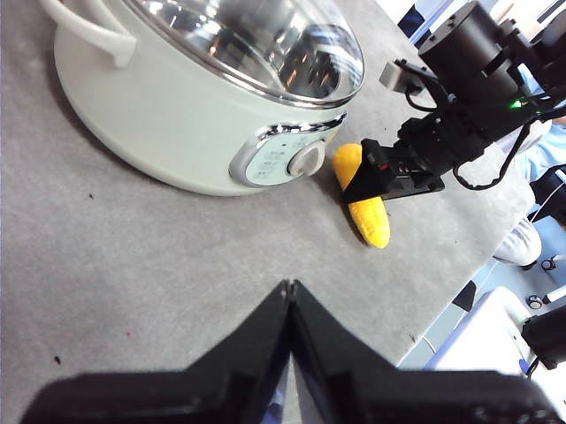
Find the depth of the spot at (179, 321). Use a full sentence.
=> The estimated depth of the spot at (179, 321) from the camera is 29.3 centimetres.
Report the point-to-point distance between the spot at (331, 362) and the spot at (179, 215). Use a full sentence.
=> The spot at (331, 362) and the spot at (179, 215) sit about 28.2 centimetres from each other.
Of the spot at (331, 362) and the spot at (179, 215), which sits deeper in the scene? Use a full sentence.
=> Looking at the spot at (331, 362) and the spot at (179, 215), the one further back is the spot at (179, 215).
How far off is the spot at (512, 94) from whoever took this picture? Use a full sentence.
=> The distance from the camera to the spot at (512, 94) is 31.7 centimetres.
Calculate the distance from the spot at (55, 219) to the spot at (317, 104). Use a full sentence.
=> The 3D distance between the spot at (55, 219) and the spot at (317, 104) comes to 20.4 centimetres.
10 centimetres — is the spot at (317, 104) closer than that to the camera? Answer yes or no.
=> no
